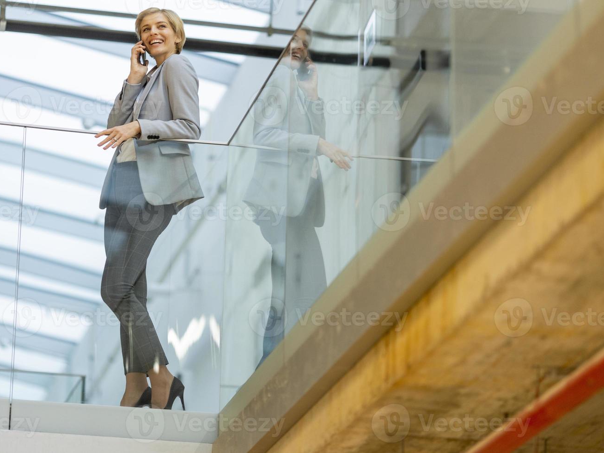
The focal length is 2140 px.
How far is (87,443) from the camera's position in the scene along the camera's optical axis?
28.7 feet

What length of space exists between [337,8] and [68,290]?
8.21 feet

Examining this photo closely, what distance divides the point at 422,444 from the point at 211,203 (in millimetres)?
3102

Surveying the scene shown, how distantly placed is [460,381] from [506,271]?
1.24 metres

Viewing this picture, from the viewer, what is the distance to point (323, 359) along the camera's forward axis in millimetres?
6484

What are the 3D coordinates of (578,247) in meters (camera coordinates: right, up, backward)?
(0.52, -0.04, -4.04)

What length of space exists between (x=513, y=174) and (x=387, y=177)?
5.56 ft

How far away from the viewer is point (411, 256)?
5147 mm

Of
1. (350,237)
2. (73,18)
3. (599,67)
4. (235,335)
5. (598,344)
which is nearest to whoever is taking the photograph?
(599,67)

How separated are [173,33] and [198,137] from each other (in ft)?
1.58

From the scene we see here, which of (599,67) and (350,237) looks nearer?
(599,67)

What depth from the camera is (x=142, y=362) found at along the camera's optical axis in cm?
889

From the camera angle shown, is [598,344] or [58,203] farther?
[58,203]

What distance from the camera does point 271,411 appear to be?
752 centimetres

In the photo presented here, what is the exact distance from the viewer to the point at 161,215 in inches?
358

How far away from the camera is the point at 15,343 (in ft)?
29.3

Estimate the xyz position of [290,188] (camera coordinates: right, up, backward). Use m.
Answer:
(-0.04, 0.14, -7.80)

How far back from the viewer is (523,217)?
13.8ft

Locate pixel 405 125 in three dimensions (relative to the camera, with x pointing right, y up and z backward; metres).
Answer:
(0.27, 0.27, -5.62)

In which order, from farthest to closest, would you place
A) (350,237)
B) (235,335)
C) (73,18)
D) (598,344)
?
1. (73,18)
2. (235,335)
3. (350,237)
4. (598,344)

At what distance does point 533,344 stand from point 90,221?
14.5 feet

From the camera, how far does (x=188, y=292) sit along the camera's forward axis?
918cm

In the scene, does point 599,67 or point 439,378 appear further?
point 439,378
